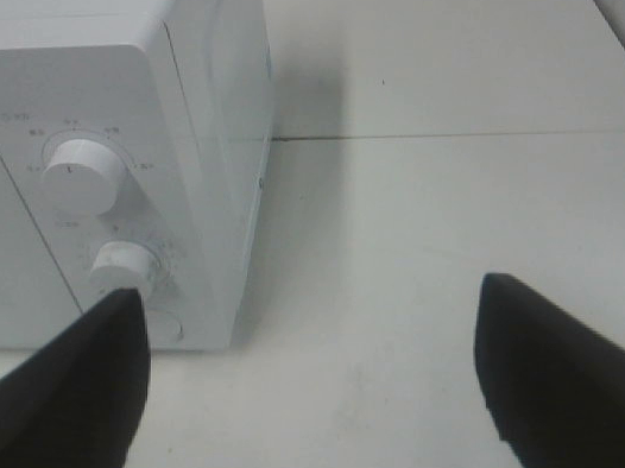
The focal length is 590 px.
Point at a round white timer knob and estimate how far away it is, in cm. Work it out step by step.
Position in the image: (83, 174)
Opposite edges: (49, 164), (119, 192)
Span in the image = √((119 − 49)² + (192 − 164)²) = 75 px
Actual span ≈ 3.5 cm
Distance = focal length × actual span ÷ span in the image = 590 × 3.5 ÷ 75 = 27.5 cm
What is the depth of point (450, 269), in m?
0.47
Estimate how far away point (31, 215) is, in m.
0.33
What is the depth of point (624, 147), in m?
0.55
